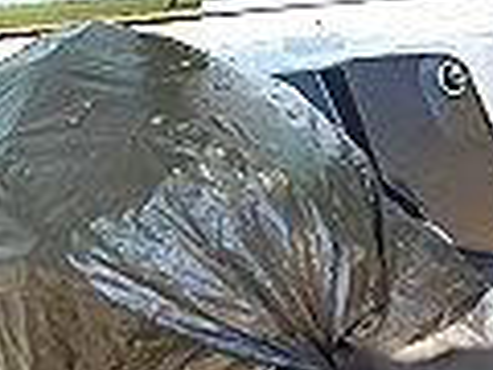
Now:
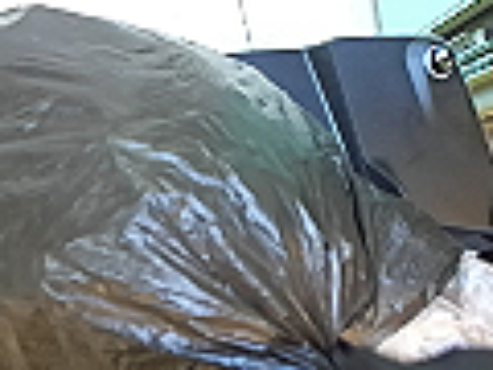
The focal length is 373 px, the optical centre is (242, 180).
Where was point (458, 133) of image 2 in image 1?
[475, 151]
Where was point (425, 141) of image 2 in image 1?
[442, 159]
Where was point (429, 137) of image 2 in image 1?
[446, 155]
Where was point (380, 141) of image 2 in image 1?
[396, 159]
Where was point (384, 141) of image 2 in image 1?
[400, 159]
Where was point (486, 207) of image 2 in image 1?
out of view
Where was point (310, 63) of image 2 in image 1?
[325, 83]
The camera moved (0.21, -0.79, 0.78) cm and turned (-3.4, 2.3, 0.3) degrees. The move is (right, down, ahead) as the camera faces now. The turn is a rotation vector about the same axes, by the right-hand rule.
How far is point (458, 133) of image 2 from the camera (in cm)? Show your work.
In image 1: (475, 151)
Lens distortion: small
Corrected for the turn = (475, 151) rotated by (3.4, -2.3, -0.3) degrees = (456, 128)
Disparity in y = 128 - 133 = -5 px, too small to triangulate
Depth by eye ≈ 57.9 cm
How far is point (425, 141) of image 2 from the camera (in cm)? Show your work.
In image 1: (442, 159)
Lens distortion: small
Corrected for the turn = (442, 159) rotated by (3.4, -2.3, -0.3) degrees = (424, 136)
Disparity in y = 136 - 141 = -5 px, too small to triangulate
Depth by eye ≈ 55.6 cm
